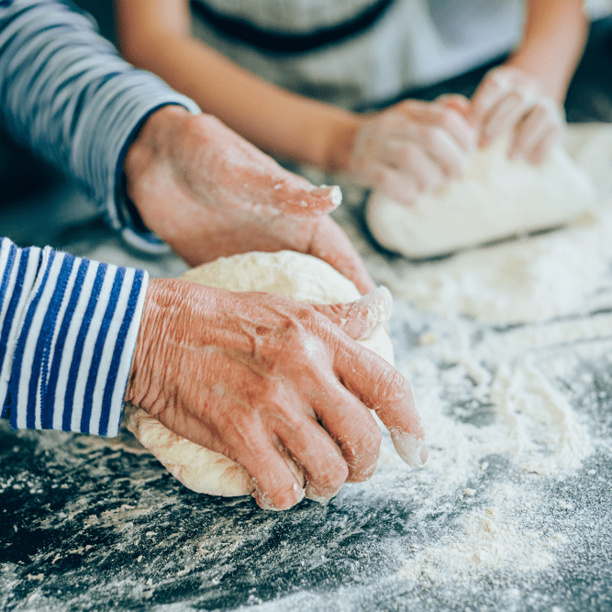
Query: Say the depth of pixel column 286, row 426. Give it in inches. Digits only.
Result: 15.5
Query: 10 inches: is the raw dough seen at column 244, row 278 farther than that from the camera? Write 1 for yes and 0 for no.
Result: 1
Query: Give me the depth of pixel column 528, row 116. Give it in inches. Digits only.
Result: 25.8
Query: Which is at less depth: pixel column 414, row 482 or pixel column 419, row 186?
Result: pixel column 414, row 482
Query: how far the raw dough seen at column 244, row 278 from pixel column 528, row 116
Give it in inches. Digits only.
Result: 12.7
